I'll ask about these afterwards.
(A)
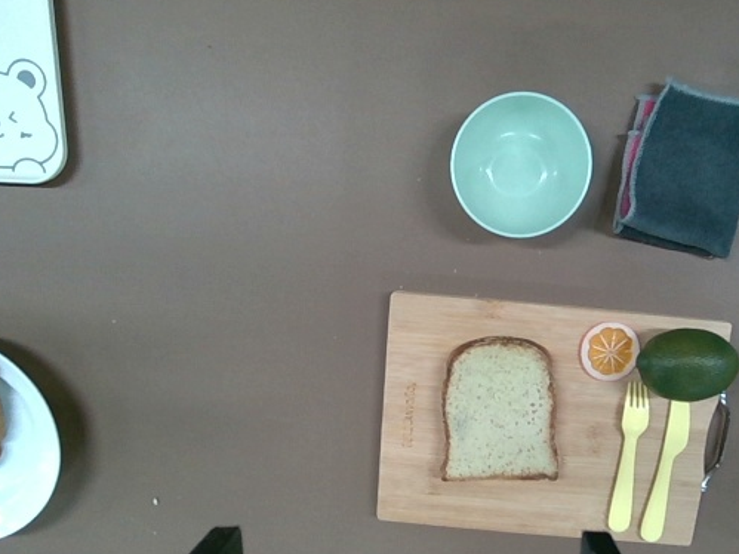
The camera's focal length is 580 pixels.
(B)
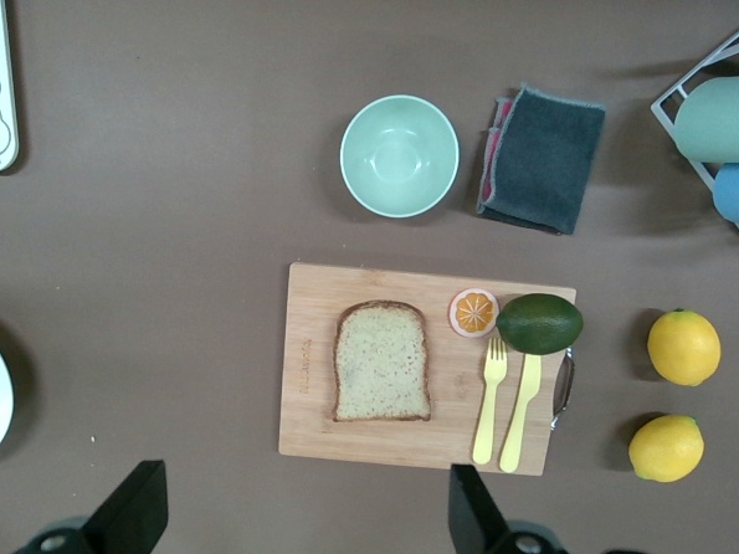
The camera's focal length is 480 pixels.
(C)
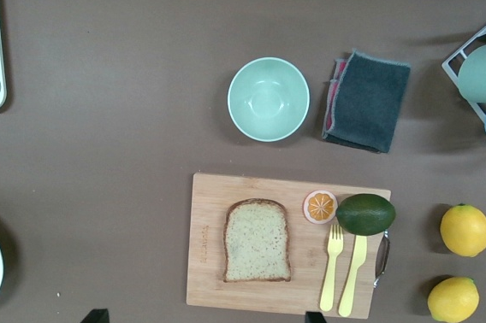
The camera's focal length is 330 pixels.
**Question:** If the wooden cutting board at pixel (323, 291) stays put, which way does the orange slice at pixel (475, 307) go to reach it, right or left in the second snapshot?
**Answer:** Left

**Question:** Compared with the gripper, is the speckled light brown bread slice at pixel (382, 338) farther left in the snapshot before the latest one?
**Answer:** No

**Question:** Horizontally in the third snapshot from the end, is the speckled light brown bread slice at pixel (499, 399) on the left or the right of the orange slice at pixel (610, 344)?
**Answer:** Left

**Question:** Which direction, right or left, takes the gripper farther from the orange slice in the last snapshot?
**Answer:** Left

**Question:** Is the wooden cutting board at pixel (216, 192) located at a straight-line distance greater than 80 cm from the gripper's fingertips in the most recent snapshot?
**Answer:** No

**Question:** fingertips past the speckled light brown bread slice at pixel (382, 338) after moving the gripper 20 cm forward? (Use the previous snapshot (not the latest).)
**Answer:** No

